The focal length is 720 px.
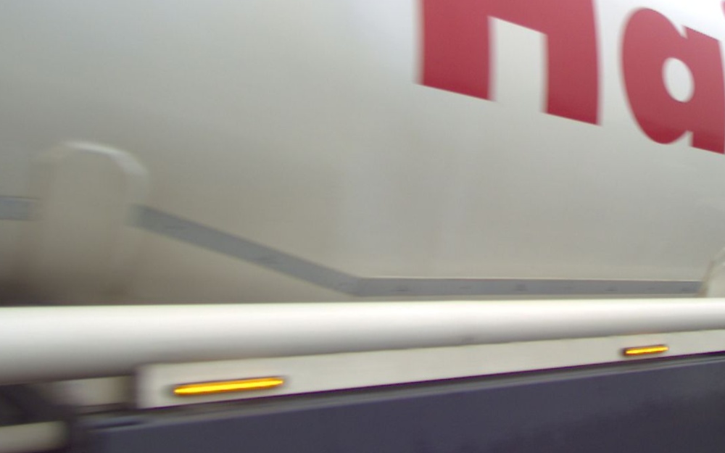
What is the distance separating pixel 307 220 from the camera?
1779mm

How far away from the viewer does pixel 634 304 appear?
7.88 feet

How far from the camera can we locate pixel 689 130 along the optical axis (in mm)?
2369

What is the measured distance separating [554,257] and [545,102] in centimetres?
51

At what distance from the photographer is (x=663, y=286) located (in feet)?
8.63

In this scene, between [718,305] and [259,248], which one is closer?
[259,248]

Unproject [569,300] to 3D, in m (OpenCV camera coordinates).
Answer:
(0.60, 0.20, 2.01)

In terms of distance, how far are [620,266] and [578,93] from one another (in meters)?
0.74

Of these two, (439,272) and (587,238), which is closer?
(439,272)

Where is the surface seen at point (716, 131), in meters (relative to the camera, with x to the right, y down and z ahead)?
(1.29, -0.34, 2.50)

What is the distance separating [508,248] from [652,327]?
0.69 metres

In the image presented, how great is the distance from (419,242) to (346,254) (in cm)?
20

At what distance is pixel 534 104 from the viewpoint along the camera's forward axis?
2132 millimetres

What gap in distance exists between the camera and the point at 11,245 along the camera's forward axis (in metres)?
1.64

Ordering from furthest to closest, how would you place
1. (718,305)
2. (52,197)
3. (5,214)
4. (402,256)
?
(718,305) > (402,256) > (5,214) > (52,197)

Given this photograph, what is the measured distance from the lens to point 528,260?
2.25m

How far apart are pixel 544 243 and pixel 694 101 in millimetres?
786

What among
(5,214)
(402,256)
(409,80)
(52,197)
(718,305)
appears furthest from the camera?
(718,305)

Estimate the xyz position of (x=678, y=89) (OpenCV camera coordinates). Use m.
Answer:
(1.09, -0.46, 2.39)

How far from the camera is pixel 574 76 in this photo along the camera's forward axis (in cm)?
207

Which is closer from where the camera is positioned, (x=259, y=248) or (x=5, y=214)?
(x=5, y=214)

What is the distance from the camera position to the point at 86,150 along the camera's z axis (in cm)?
147

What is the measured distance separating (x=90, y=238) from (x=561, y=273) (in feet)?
4.85
